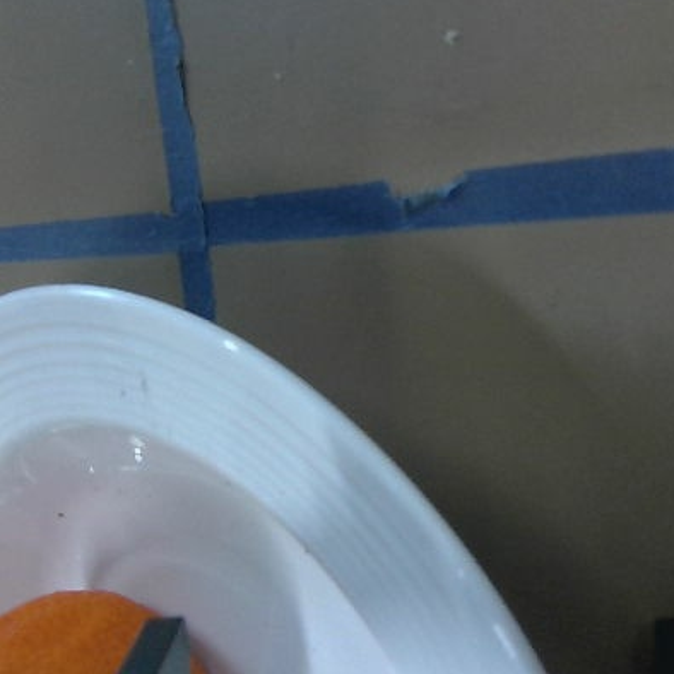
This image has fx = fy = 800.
Please report the distance between the fingertips and the white round plate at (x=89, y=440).
Answer:
Measured from the fingertips, the white round plate is 3.3 in away.
What about the orange, within 1.3 in of the jaw tips? Yes or no?
Answer:
No
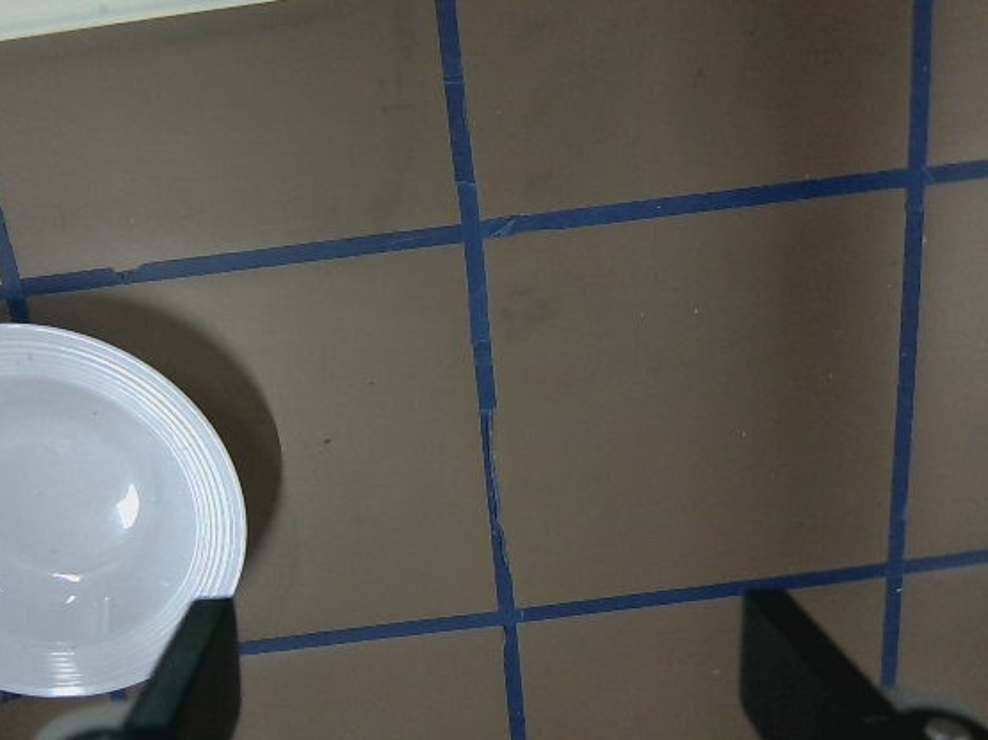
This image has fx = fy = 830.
Please report the distance between the fingertips and the white round plate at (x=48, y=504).
Answer:
Measured from the fingertips, the white round plate is 15.1 in away.
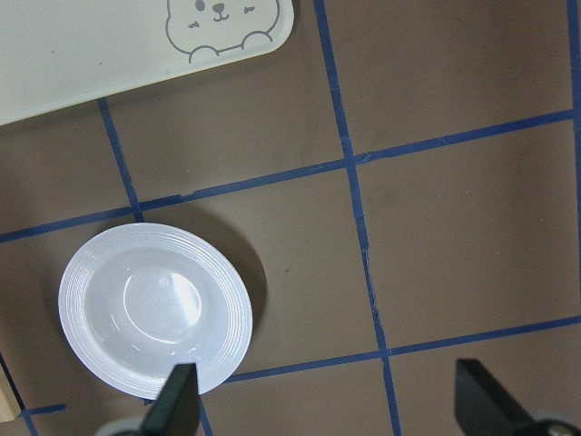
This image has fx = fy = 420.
Please report the distance between the fingertips and the white round plate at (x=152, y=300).
Answer:
Measured from the fingertips, the white round plate is 15.3 in away.
